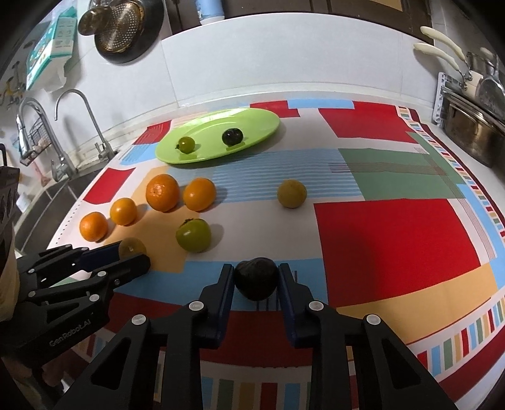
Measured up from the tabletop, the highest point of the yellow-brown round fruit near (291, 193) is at 0.9 in.
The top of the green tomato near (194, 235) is 1.0 in above the tabletop.
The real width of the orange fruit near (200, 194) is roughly 1.4 in.
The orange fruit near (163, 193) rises 1.4 in from the tabletop.
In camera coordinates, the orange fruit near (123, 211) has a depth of 7.1 in.
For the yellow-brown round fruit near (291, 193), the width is 1.0 in.
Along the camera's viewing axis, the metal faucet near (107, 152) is 15.7 in out.
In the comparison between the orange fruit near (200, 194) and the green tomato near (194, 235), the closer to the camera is the green tomato.
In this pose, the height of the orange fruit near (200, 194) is 1.1 in.
